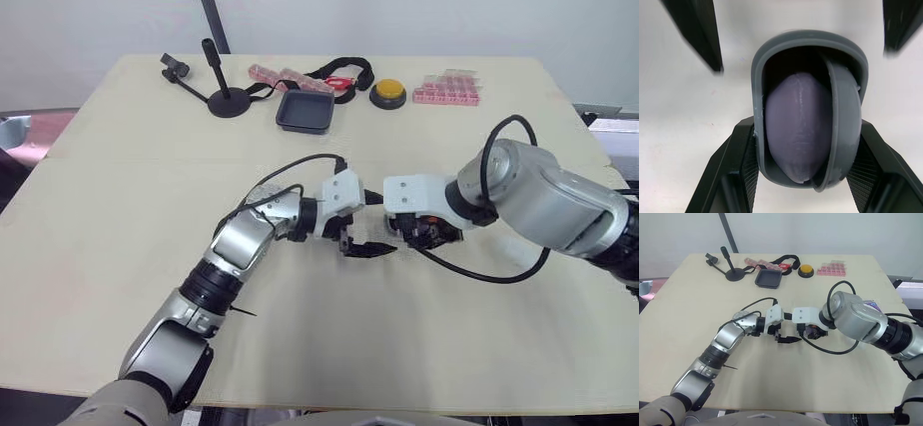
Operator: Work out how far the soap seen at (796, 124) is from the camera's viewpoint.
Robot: 0.058 meters.
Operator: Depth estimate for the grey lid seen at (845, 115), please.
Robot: 0.056 meters.
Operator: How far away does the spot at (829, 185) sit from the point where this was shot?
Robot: 0.061 meters.
